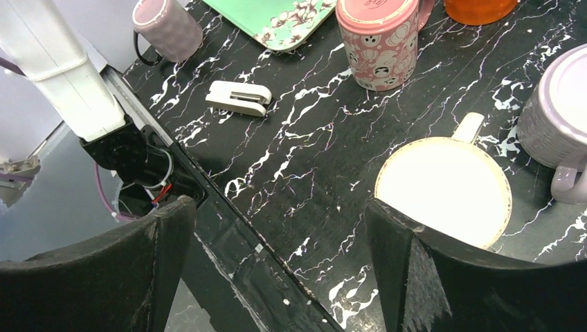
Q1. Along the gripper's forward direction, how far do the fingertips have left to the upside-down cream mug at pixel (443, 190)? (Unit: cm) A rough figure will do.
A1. Approximately 6 cm.

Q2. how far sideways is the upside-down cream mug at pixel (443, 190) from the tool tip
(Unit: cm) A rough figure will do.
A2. Right: 13 cm.

